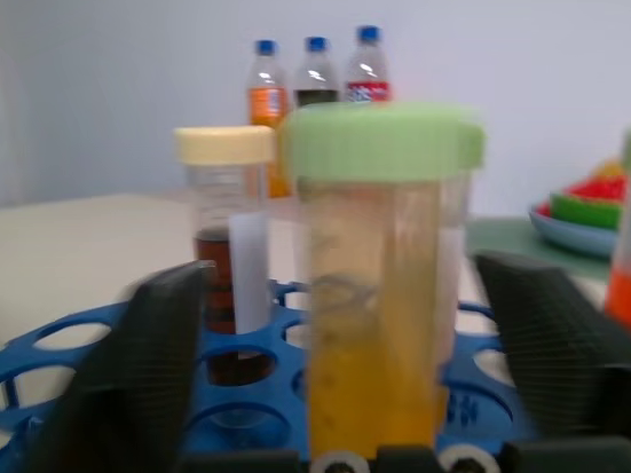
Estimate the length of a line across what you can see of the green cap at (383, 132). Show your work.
Real span ≈ 1.3 cm
Edge pixels: (383, 103), (383, 181)
Span in the image = 181 - 103 = 78 px
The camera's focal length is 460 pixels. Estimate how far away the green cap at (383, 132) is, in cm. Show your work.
Distance from the camera = focal length · real span / span in the image = 460 · 1.3 / 78 = 7.7 cm
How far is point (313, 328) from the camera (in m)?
0.09
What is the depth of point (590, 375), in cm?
6.5
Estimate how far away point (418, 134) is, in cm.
7.1
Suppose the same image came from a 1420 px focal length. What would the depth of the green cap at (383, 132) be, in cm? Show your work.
Distance from the camera = focal length · real span / span in the image = 1420 · 1.3 / 78 = 23.7 cm
